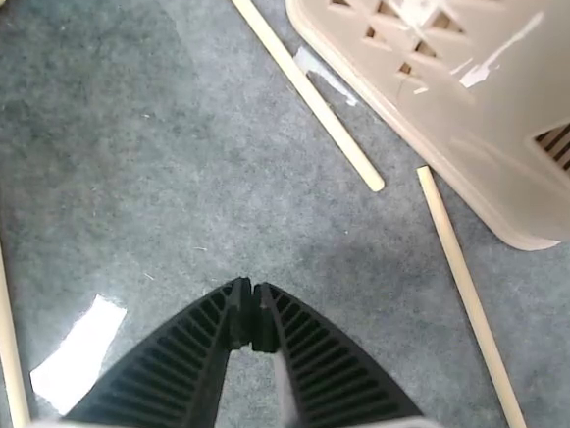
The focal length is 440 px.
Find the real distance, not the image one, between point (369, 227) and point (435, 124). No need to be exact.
Approximately 5 cm.

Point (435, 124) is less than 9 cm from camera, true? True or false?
False.

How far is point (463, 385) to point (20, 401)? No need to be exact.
Approximately 17 cm.

